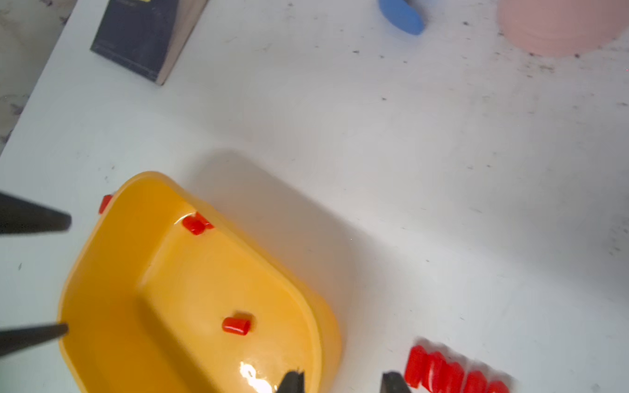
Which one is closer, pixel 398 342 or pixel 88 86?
pixel 398 342

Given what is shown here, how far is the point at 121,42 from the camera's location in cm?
46.3

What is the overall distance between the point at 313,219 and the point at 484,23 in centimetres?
20.4

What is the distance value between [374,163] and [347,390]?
0.165 meters

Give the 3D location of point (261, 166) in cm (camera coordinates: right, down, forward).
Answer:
(-5.1, -2.6, 31.2)

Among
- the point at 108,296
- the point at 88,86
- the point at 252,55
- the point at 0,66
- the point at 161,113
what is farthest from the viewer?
the point at 0,66

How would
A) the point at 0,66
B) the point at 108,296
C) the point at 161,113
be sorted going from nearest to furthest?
the point at 108,296 → the point at 161,113 → the point at 0,66

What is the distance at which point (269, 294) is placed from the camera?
0.888 ft

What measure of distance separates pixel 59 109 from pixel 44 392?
37.2cm

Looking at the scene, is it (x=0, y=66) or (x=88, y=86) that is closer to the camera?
(x=88, y=86)

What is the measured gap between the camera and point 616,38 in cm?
20.7

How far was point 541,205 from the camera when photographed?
20.0 cm

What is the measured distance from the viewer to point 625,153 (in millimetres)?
188

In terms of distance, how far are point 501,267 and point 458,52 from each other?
0.163 meters

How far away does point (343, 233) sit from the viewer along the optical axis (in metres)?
0.257

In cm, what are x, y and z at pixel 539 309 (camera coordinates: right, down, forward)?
(14.3, 6.7, 18.6)

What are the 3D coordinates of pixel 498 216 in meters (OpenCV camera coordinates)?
(0.128, 0.013, 0.210)

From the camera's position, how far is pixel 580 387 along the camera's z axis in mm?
168

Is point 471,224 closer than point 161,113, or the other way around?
point 471,224

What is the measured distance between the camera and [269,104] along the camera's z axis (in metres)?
0.329

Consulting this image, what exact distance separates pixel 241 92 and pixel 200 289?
196 millimetres

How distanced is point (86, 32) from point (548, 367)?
2.320 ft

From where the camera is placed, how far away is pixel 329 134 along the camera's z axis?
288mm
